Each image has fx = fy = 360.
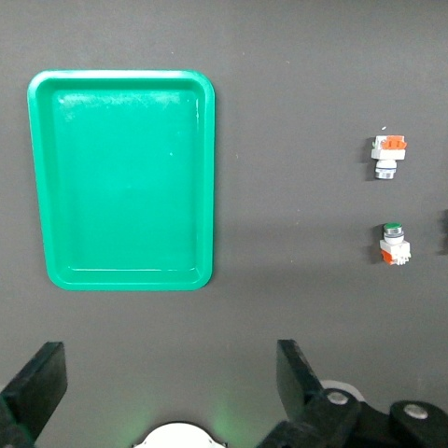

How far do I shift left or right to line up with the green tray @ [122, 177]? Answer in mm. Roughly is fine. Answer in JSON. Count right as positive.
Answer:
{"right_mm": -103}
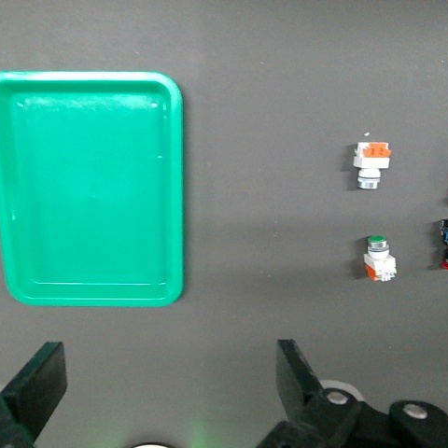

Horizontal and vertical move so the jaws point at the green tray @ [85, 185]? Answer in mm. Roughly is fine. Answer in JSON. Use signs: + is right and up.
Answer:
{"right_mm": -150, "up_mm": 91}
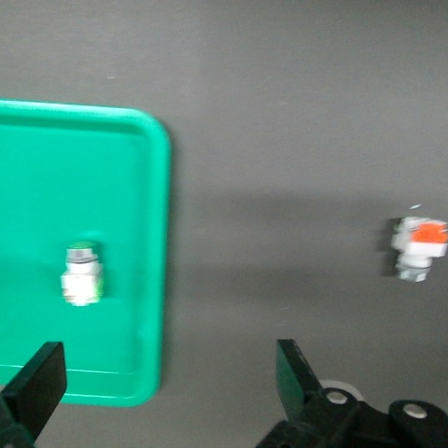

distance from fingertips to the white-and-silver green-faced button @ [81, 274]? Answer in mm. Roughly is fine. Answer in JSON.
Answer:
{"result_mm": 228}
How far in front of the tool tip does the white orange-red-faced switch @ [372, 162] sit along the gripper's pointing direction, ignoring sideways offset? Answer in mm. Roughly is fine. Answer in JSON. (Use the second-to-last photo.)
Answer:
{"result_mm": 340}
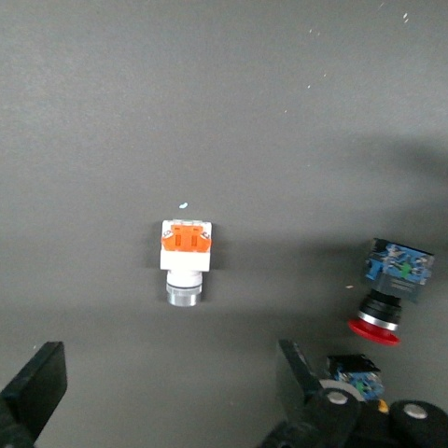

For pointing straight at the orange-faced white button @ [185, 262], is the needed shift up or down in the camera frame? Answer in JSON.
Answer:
{"result": "up"}
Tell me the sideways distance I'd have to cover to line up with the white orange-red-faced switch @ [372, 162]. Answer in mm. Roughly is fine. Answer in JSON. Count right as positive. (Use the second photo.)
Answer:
{"right_mm": 253}
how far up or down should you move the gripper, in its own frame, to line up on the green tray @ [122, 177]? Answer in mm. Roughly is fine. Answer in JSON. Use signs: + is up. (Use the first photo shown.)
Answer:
{"up_mm": 105}
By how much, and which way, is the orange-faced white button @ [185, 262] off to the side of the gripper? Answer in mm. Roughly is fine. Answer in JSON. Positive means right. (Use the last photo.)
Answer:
{"right_mm": 3}
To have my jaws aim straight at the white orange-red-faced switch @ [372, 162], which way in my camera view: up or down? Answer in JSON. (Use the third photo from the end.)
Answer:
{"result": "up"}
